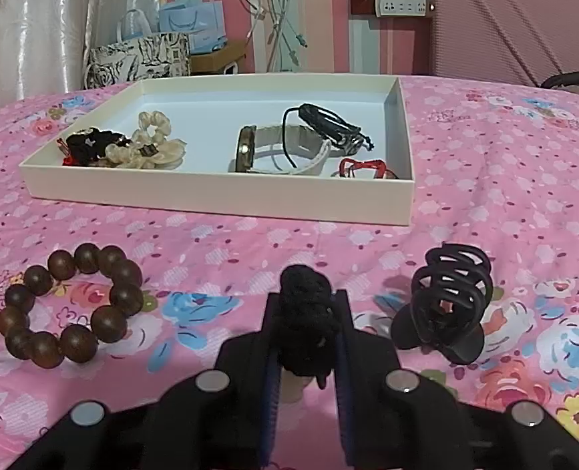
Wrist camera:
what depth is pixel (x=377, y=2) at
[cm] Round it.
97 centimetres
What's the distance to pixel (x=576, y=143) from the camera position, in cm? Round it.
33 centimetres
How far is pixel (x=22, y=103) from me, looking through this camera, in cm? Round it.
58 centimetres
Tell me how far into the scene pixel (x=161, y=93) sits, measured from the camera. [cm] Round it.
49 centimetres
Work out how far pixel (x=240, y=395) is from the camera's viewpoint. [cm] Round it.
8 centimetres
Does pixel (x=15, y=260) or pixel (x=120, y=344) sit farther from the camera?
pixel (x=15, y=260)
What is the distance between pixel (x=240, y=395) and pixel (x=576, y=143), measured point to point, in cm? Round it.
41 centimetres
